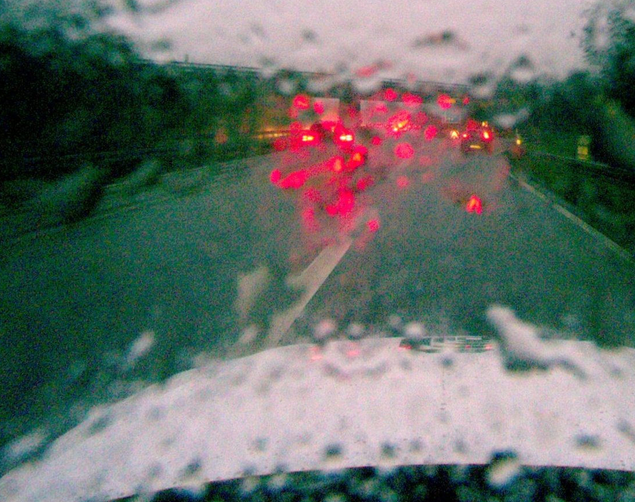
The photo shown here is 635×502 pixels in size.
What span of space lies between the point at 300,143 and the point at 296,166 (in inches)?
28.7

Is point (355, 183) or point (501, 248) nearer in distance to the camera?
point (501, 248)

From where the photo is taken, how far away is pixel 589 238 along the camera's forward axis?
6.96m

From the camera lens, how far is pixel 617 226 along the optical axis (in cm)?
744

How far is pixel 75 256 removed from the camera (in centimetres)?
748

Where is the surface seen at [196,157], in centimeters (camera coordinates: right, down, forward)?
(-458, -365, 2328)

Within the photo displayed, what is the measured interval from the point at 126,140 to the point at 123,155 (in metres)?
0.84

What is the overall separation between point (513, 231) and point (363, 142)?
1050 cm

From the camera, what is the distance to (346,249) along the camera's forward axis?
23.6ft

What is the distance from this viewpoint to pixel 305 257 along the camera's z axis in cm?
682

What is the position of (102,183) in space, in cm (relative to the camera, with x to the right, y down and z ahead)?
(-553, -188, 1644)

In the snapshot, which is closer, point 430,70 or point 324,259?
point 324,259

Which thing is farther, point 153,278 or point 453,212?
point 453,212

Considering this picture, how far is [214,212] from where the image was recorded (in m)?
10.3

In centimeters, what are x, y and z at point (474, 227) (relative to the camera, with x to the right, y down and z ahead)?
(228, -29, 797)

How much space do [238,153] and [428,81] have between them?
5055 cm

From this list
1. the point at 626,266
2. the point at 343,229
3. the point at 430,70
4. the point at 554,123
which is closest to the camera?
the point at 626,266

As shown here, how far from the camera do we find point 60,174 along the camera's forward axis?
57.8 ft

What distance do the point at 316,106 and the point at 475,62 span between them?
58.6m

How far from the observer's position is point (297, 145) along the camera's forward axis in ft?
57.4

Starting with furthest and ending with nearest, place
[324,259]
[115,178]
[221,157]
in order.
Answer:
[221,157] > [115,178] > [324,259]

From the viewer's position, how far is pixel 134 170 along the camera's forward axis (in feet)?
61.5

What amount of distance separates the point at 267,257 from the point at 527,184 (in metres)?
8.99
